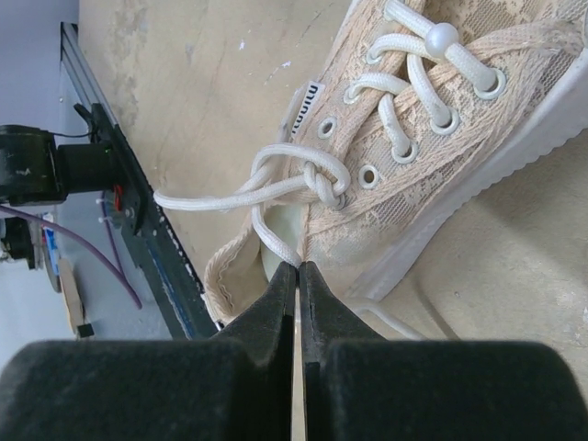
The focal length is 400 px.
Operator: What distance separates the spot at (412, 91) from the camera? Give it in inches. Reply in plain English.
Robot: The spot at (412, 91) sits about 5.1 inches away.
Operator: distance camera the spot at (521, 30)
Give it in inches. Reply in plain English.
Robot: The spot at (521, 30) sits about 4.2 inches away.
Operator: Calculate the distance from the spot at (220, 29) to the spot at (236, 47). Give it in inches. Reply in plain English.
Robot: That's roughly 1.1 inches.
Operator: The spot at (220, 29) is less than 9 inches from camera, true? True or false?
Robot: False
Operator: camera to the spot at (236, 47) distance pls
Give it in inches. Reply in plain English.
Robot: 11.7 inches from the camera.
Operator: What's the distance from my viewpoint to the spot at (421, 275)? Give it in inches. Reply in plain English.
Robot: It's about 8.0 inches away.
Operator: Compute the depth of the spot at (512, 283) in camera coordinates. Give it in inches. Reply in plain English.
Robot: I'd estimate 6.6 inches.
